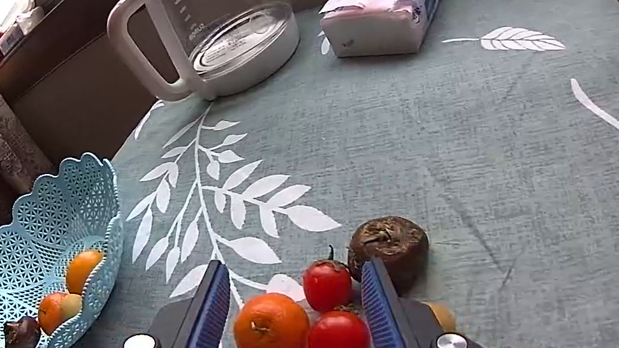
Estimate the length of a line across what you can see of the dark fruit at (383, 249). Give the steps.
Real span ~ 4.1 cm
Opposite edges: (351, 239), (425, 263)
Apparent span = sqrt((425 - 351)**2 + (263 - 239)**2) = 78 px
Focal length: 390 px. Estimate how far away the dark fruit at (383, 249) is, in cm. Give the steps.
Distance from the camera = focal length * real span / apparent span = 390 * 4.1 / 78 = 20.5 cm
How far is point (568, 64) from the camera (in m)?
0.233
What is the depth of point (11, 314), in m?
0.291
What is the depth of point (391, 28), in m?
0.327
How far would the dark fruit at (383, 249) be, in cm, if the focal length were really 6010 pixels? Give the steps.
Distance from the camera = focal length * real span / apparent span = 6010 * 4.1 / 78 = 315.9 cm
